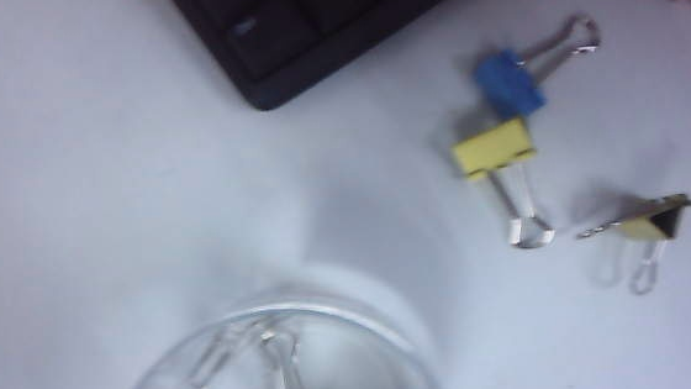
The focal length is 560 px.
Where along the depth axis is the yellow clip at (502, 146), counting from the camera? Reply in plain English.
The yellow clip at (502, 146) sits about 20 centimetres away.
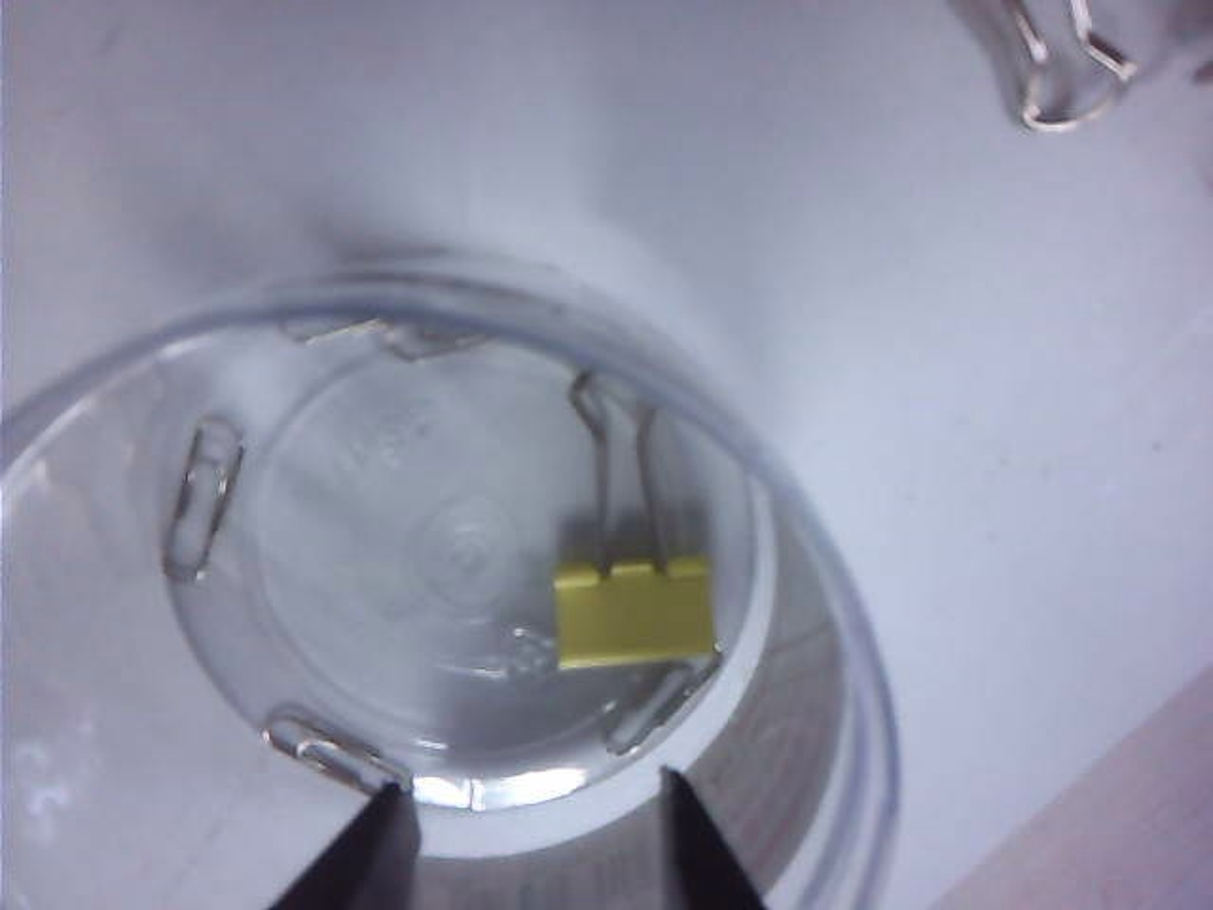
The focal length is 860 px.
Where along the depth axis is the yellow clip, counting from the camera? Reply in plain English.
The yellow clip sits about 14 centimetres away.
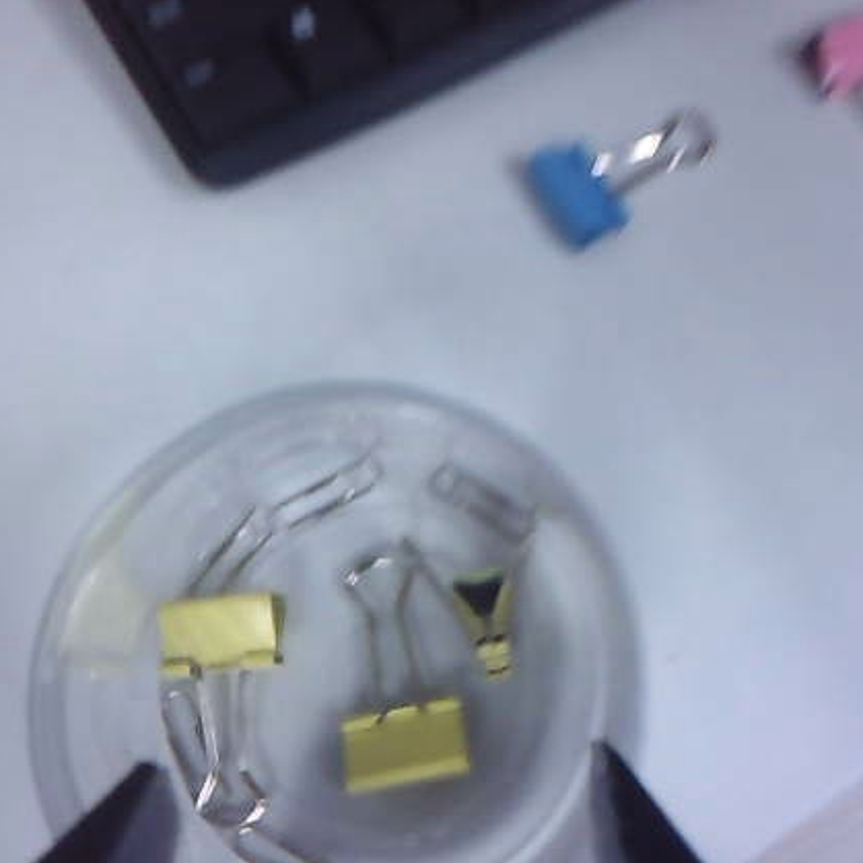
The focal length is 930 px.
Where along the depth axis is the yellow clip at (235, 629), counting from the camera? Reply in plain English.
The yellow clip at (235, 629) sits about 20 centimetres away.
